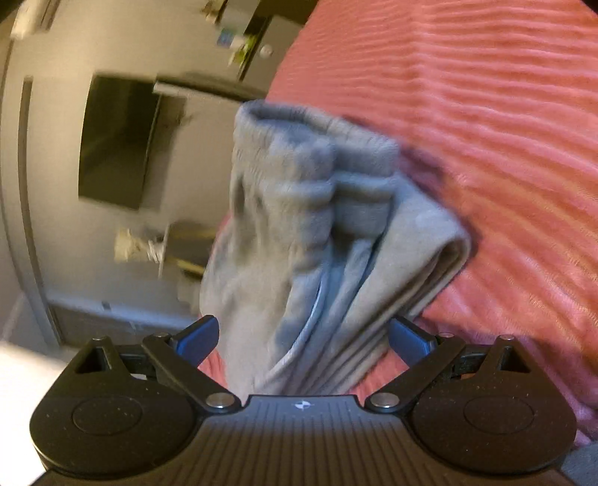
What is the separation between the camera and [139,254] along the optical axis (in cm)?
179.1

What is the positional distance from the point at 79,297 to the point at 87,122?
1.817 meters

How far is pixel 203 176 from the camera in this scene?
1876mm

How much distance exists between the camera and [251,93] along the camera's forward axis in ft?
4.116

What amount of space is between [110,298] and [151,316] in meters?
0.498

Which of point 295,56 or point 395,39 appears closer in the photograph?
point 395,39

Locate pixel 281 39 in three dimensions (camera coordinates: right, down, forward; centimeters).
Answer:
(-13.3, -107.5, 108.0)

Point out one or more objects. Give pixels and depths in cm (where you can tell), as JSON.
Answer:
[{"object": "dark screen", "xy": [116, 142], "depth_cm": 145.5}, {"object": "bedspread", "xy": [505, 150], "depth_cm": 10.6}, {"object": "pants", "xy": [299, 243]}]

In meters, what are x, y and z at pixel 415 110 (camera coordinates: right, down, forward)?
(0.079, -0.106, 0.174)

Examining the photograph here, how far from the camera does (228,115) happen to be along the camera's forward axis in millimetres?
1635

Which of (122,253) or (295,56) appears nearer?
(295,56)

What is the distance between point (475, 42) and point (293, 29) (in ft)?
4.484

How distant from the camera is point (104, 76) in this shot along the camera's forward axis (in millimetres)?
1144

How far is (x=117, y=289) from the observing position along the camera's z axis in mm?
2238

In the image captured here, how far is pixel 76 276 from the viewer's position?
6.552 feet

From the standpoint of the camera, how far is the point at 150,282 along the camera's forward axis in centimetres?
229.4

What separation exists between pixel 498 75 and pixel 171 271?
97.93 inches

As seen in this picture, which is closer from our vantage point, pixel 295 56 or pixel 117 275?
pixel 295 56
